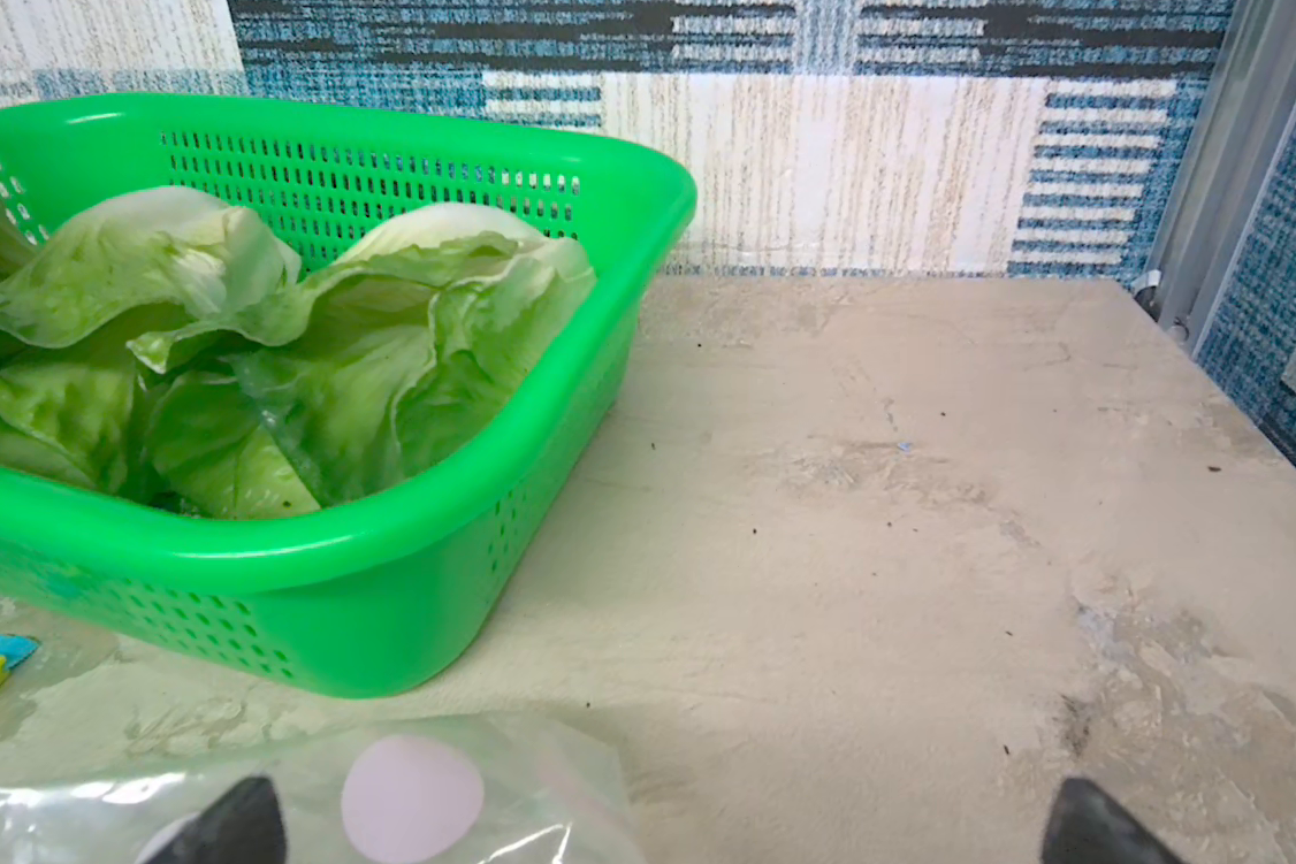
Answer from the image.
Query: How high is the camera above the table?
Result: The camera is at 21.2 cm.
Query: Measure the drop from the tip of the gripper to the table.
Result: The drop is 11.7 cm.
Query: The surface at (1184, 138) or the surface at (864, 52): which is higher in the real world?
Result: The surface at (864, 52) is higher.
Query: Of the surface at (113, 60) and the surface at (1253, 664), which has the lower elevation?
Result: The surface at (1253, 664) is lower.
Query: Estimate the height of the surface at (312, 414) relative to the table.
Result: Its height is 8.1 cm.
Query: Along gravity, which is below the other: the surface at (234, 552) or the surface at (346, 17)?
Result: The surface at (234, 552) is lower.
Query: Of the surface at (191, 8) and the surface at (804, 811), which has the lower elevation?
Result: It's the surface at (804, 811).
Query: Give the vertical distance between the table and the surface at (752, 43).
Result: Its height is 12.4 cm.
